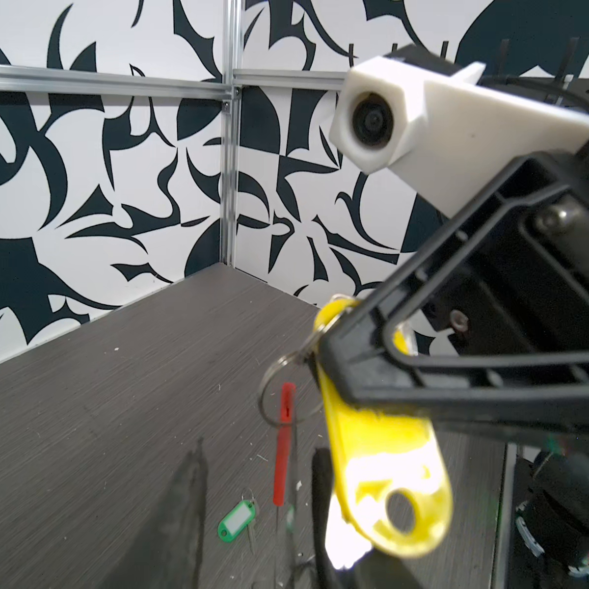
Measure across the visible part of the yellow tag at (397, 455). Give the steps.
True span ≈ 2.1 cm
Edge pixels: (333, 465), (439, 450)
Span in the image = sqrt((439 - 333)^2 + (465 - 450)^2) = 107 px
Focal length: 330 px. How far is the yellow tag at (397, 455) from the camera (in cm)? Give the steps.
Distance = focal length * true span / span in the image = 330 * 2.1 / 107 = 6.5 cm
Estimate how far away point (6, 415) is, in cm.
47.7
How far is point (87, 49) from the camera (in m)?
0.548
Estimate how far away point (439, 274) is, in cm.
8.1
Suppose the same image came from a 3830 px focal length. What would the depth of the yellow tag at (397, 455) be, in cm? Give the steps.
Distance = focal length * true span / span in the image = 3830 * 2.1 / 107 = 75.2 cm
